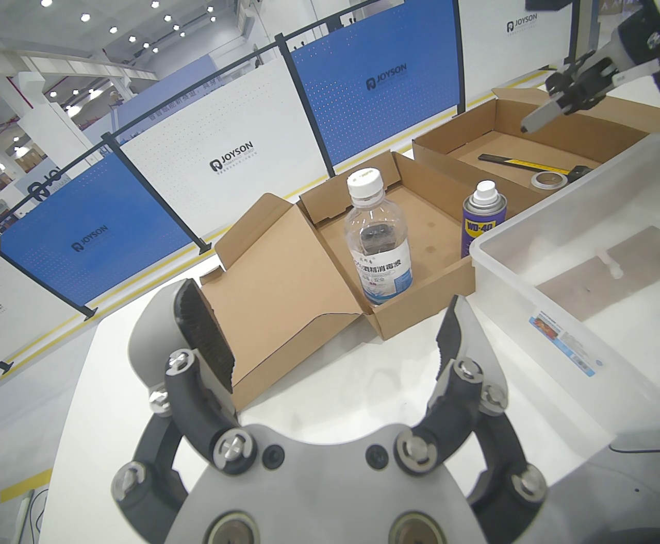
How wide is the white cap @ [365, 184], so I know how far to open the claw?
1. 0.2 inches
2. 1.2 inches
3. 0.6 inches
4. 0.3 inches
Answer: 2
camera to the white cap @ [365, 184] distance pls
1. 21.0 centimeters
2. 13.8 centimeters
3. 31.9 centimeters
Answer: 1
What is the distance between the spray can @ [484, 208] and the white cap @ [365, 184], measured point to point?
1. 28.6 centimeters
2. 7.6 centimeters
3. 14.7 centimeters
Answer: 3
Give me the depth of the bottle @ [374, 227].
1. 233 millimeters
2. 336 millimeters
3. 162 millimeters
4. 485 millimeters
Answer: 1
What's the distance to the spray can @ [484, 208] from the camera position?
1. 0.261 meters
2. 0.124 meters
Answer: 1
